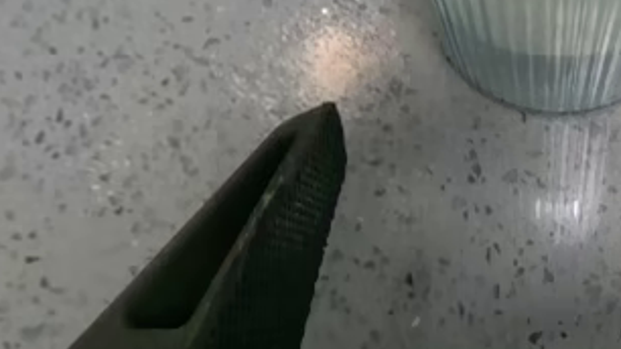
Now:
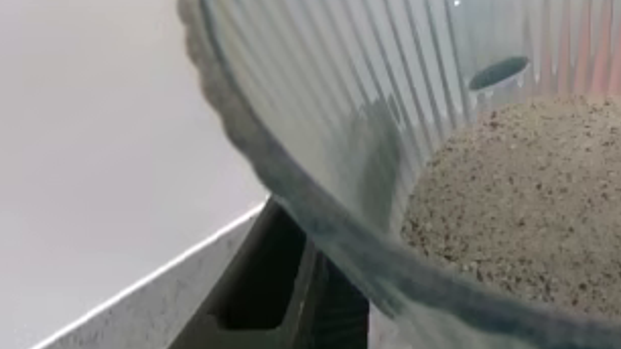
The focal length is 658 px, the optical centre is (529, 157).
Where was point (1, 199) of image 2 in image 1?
out of view
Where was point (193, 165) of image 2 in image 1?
out of view
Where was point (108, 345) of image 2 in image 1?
out of view
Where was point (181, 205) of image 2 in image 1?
out of view
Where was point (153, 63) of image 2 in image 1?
out of view
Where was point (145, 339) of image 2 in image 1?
out of view
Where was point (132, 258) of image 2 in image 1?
out of view
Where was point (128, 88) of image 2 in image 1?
out of view
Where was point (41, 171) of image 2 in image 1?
out of view
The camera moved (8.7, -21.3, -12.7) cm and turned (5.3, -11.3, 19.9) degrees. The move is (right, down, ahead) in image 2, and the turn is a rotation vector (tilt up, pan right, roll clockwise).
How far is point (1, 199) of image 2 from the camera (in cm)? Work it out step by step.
Match in image 1: out of view, so can't triangulate
Depth by eye ≈ 35.0 cm
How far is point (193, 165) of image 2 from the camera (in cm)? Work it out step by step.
Match in image 1: out of view, so can't triangulate
Depth by eye ≈ 38.8 cm
